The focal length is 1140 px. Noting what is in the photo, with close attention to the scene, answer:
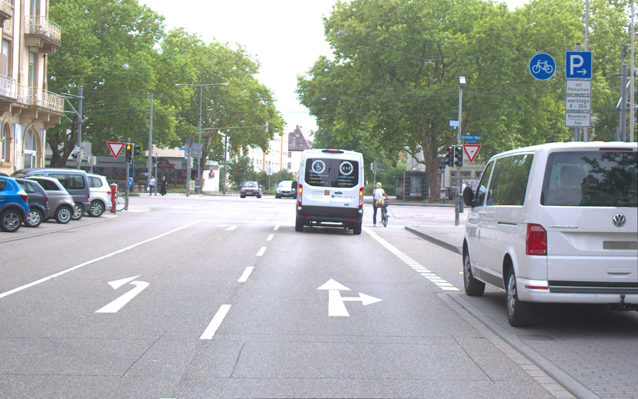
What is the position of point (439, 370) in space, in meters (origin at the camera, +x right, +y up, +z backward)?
(1.01, -1.43, -9.37)

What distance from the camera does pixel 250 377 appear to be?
29.6 feet

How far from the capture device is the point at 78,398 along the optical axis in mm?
7976

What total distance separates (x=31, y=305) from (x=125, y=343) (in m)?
3.44

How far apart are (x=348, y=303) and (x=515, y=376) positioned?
5444 mm

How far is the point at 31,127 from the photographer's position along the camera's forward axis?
55.3 m

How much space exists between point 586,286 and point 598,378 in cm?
239

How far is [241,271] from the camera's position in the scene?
19.0 metres

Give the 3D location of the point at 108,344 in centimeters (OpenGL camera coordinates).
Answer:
(-195, -138, -1064)

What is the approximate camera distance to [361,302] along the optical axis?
47.8 ft

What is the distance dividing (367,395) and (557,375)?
6.22ft

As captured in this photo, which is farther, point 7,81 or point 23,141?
point 23,141

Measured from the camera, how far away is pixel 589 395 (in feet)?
27.4

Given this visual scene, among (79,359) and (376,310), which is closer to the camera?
(79,359)

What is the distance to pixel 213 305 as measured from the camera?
1393 centimetres

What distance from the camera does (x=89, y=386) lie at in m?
8.43

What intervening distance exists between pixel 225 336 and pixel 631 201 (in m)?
4.23

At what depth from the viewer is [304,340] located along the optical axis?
1115 centimetres

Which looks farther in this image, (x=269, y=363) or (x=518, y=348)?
(x=518, y=348)

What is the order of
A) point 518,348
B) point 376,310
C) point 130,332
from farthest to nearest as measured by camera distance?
point 376,310, point 130,332, point 518,348

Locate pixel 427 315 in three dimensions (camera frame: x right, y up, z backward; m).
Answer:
(1.30, -1.40, -13.43)

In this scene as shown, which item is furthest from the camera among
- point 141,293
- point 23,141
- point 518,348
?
point 23,141

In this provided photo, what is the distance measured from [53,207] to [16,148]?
66.8 feet
